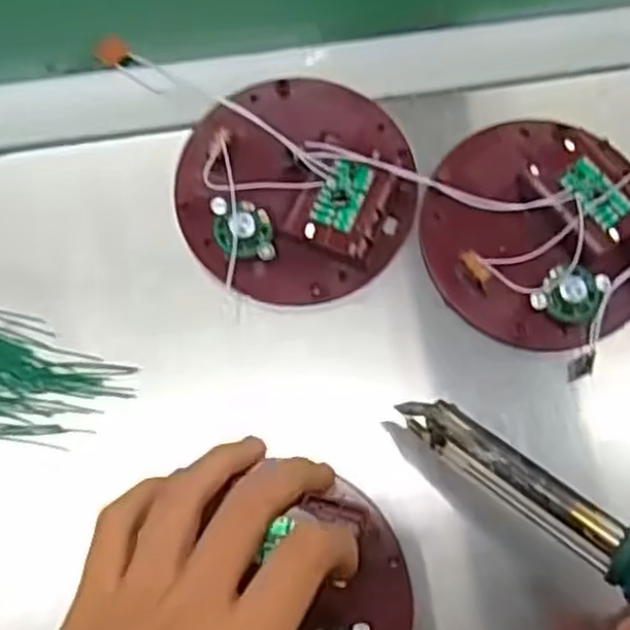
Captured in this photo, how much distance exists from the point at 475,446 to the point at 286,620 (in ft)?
0.306

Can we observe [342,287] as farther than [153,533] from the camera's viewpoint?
Yes

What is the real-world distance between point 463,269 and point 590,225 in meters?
0.066

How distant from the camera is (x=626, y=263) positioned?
378 mm

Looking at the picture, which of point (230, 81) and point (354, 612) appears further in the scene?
point (230, 81)

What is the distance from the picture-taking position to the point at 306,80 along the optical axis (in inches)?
16.64

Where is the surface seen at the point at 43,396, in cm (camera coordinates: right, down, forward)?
(-12.9, 3.8, 38.7)

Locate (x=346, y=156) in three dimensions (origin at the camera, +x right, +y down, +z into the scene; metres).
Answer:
(0.016, -0.080, 0.389)

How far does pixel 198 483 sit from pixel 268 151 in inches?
6.89

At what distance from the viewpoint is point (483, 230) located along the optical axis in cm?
38.9

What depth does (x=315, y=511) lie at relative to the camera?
35.5cm

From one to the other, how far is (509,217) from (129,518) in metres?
0.225

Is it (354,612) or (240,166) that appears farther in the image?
(240,166)

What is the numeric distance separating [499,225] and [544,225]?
2.3cm

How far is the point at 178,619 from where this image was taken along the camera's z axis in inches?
11.27

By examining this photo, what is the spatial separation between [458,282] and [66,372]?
0.644 ft

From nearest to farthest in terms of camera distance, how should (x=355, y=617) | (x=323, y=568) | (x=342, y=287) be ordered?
(x=323, y=568), (x=355, y=617), (x=342, y=287)

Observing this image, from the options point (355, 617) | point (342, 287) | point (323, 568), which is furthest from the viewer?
point (342, 287)

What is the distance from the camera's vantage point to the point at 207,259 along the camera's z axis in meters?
0.395

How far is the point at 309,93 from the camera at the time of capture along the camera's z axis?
0.420 metres

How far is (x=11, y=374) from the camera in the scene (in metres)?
0.388

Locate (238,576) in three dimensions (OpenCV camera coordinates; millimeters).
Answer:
(-27, 95, 299)

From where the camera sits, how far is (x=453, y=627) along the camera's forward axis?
73.5cm
